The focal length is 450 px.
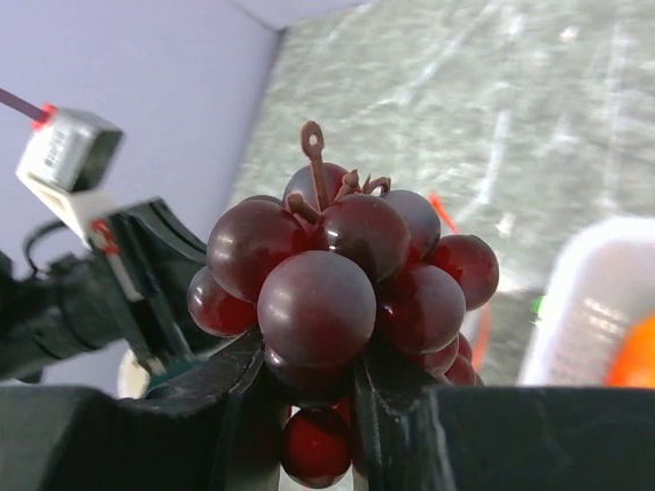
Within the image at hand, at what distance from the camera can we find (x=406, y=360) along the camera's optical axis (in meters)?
0.092

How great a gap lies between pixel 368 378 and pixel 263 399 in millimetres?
27

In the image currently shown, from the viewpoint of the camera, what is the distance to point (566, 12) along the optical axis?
44.3 centimetres

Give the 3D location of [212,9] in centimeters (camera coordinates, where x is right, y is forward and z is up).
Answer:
(-19.2, 76.1, 39.5)

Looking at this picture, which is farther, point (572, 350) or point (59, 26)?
point (59, 26)

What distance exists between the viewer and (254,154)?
779mm

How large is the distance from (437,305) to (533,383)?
0.720ft

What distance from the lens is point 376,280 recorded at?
10.3 cm

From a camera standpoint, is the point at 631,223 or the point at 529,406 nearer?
the point at 529,406

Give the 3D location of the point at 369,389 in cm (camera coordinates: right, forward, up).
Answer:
(0.7, 7.8, -2.5)

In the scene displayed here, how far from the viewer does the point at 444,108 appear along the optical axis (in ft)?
1.705

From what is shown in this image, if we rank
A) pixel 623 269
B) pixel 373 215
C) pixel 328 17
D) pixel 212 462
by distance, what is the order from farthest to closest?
pixel 328 17, pixel 623 269, pixel 373 215, pixel 212 462

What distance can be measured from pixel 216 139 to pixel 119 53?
196mm

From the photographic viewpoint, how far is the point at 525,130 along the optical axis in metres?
0.442

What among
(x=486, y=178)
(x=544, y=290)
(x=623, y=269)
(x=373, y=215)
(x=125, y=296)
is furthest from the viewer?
(x=486, y=178)

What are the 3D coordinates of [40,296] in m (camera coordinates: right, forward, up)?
(-0.173, 0.272, -0.031)

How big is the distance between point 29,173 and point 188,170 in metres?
0.547

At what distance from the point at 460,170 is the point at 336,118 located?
0.233 metres

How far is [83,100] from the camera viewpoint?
2.165 feet

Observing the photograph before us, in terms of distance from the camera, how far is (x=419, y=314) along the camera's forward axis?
103mm

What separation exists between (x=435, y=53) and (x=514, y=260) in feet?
0.937

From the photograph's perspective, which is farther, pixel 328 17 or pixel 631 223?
pixel 328 17

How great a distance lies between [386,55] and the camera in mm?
612
